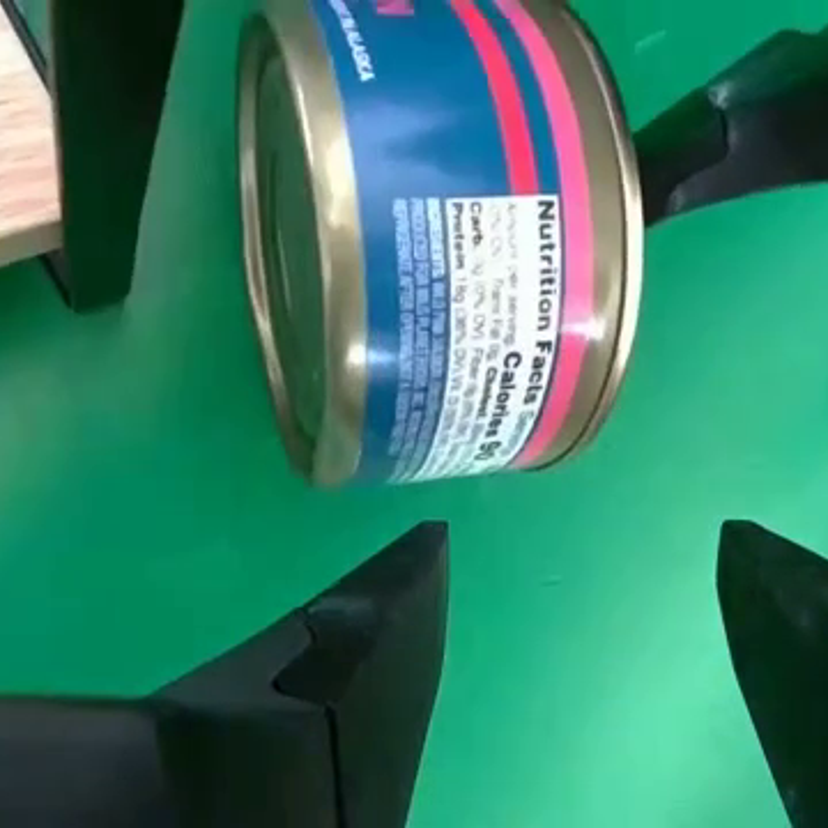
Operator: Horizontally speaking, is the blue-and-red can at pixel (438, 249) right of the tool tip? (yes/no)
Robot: no
